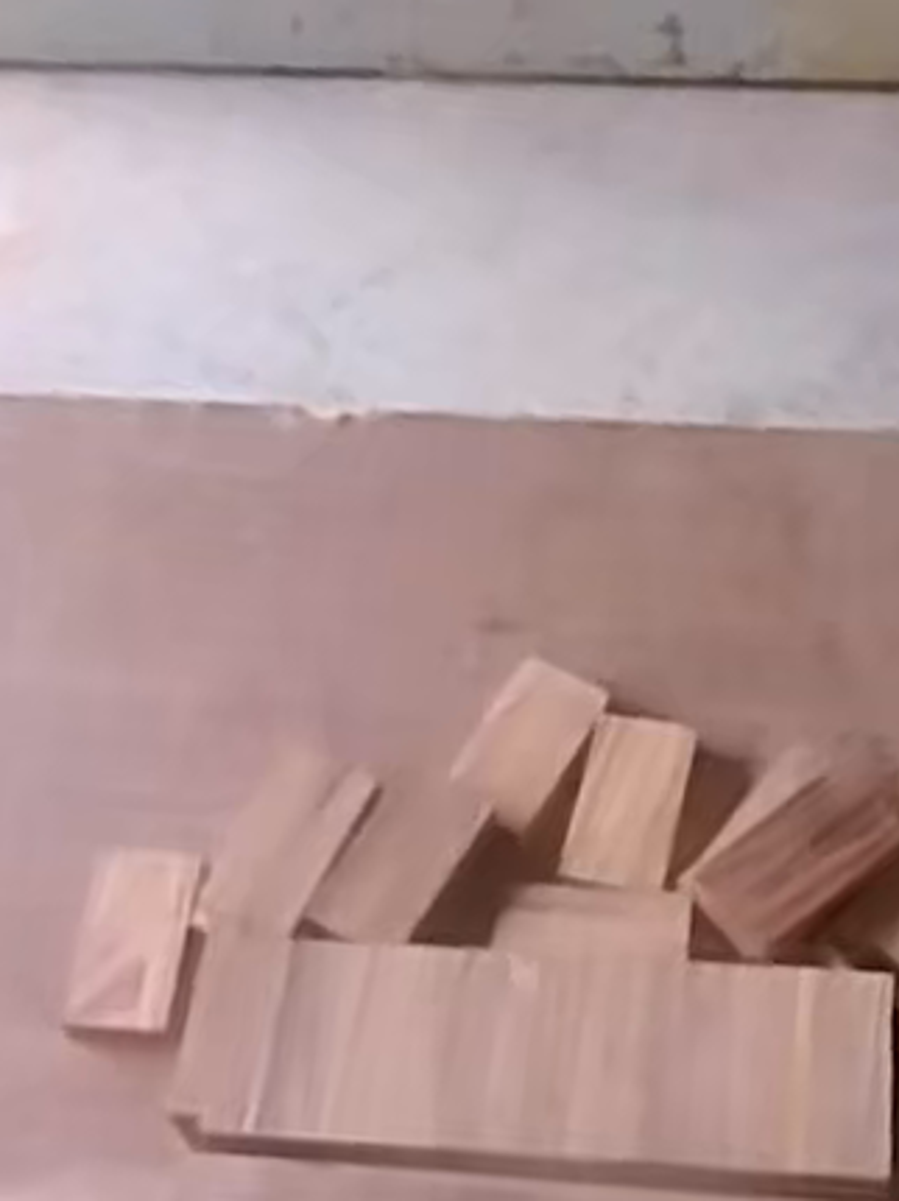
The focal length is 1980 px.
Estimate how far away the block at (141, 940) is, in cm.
84.3
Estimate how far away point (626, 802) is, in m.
0.86
